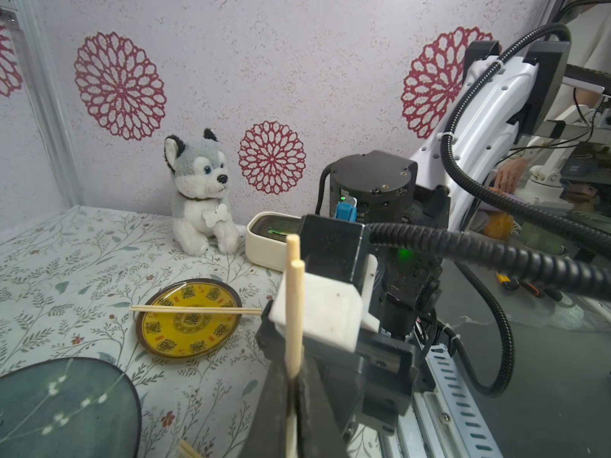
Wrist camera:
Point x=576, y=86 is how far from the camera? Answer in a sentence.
Point x=576, y=86 appears at a camera distance of 45.8cm.

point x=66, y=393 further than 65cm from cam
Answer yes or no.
No

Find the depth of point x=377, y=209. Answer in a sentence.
Point x=377, y=209 lies at roughly 17.2cm from the camera.

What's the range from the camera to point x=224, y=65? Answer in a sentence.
The range from the camera to point x=224, y=65 is 55.3cm.

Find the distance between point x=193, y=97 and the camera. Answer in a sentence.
The image puts point x=193, y=97 at a depth of 58.5cm.

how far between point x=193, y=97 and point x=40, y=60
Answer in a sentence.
The vector from point x=193, y=97 to point x=40, y=60 has a length of 34.0cm.

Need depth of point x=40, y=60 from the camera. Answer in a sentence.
In camera coordinates, point x=40, y=60 has a depth of 55.0cm.

